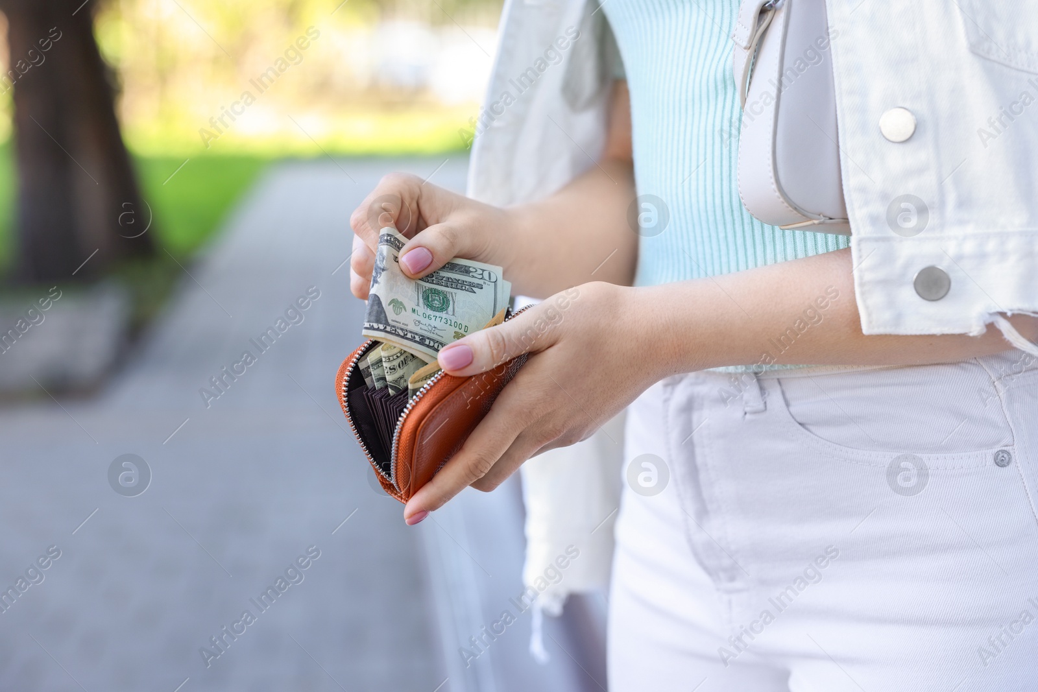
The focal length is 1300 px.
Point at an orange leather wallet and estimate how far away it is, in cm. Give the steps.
Location: (416, 419)
Edges: (356, 436), (522, 365)
Size in the image = sqrt((522 - 356)**2 + (436 - 365)**2) = 181 px
Actual size ~ 8.4 cm
Distance = focal length * actual size / size in the image = 1300 * 8.4 / 181 = 60.3 cm
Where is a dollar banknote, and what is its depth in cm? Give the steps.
Location: (429, 300)
Edges: (368, 302), (510, 298)
Size in the image = sqrt((510 - 368)**2 + (302 - 298)**2) = 142 px
Actual size ~ 7.0 cm
Distance = focal length * actual size / size in the image = 1300 * 7.0 / 142 = 64.1 cm
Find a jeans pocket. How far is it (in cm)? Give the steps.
Location: (898, 414)
Edges: (769, 404), (1008, 420)
Size in the image = sqrt((1008 - 769)**2 + (420 - 404)**2) = 240 px
Actual size ~ 11.1 cm
Distance = focal length * actual size / size in the image = 1300 * 11.1 / 240 = 60.1 cm
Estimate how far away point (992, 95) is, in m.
0.548
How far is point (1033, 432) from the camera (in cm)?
59.0
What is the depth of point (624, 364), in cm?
60.3
